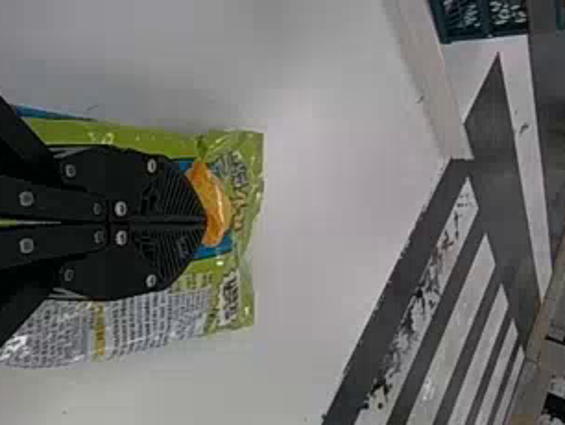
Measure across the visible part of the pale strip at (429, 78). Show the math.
Physical size ~ 4.6 cm
Opposite edges: (413, 83), (447, 73)
Size in the image = sqrt((447 - 413)**2 + (83 - 73)**2) = 35 px
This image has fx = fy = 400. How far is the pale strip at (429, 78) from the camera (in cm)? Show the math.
Distance = focal length * physical size / size in the image = 400 * 4.6 / 35 = 52.6 cm
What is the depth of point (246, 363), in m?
0.40
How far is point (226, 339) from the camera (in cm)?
37.9
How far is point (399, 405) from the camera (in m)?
2.60
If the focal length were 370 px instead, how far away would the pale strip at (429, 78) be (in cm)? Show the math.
Distance = focal length * physical size / size in the image = 370 * 4.6 / 35 = 48.6 cm
